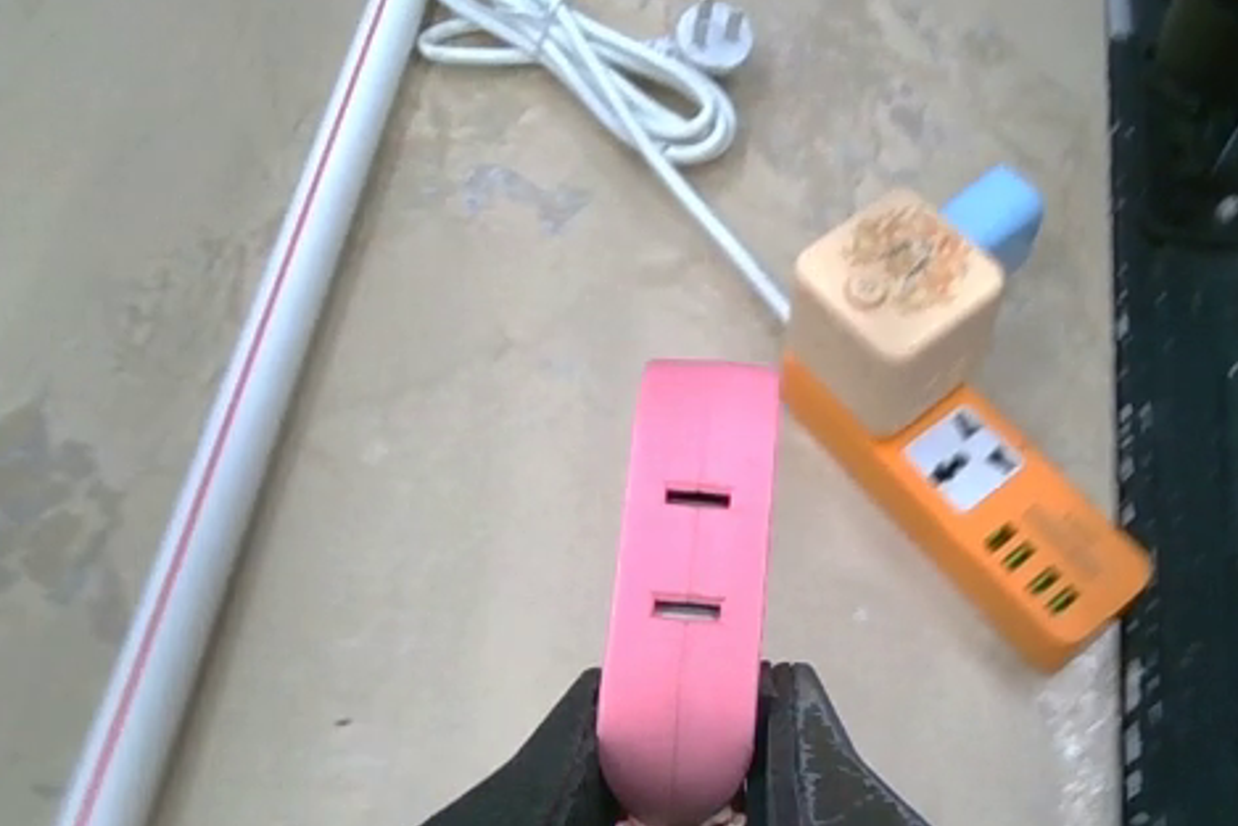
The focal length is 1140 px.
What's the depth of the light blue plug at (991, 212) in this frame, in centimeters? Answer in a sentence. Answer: In camera coordinates, the light blue plug at (991, 212) has a depth of 41.1 cm.
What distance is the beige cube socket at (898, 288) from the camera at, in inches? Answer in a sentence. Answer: The beige cube socket at (898, 288) lies at roughly 15.0 in from the camera.
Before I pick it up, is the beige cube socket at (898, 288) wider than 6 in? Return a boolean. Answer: False
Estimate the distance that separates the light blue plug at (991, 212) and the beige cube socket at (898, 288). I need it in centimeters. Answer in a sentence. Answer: Going straight from the light blue plug at (991, 212) to the beige cube socket at (898, 288) covers 5.8 cm.
